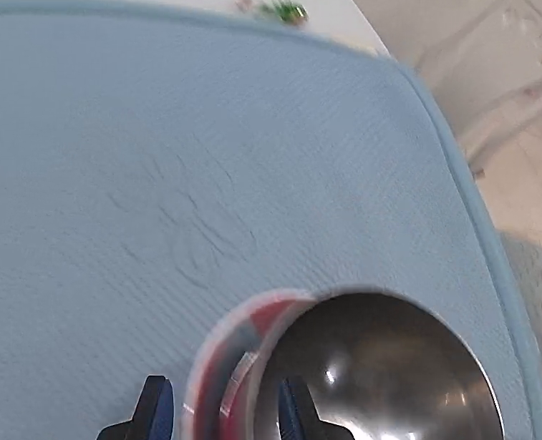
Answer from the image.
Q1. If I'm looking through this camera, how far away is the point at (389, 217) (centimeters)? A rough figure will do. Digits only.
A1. 34

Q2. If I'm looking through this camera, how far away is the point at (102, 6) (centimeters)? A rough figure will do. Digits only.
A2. 38

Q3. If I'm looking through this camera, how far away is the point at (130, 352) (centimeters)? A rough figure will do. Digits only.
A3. 21

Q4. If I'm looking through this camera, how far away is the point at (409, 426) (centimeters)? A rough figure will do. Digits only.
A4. 17

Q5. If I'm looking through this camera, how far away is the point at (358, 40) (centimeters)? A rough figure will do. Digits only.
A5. 53

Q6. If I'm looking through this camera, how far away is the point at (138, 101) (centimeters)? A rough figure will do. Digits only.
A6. 32

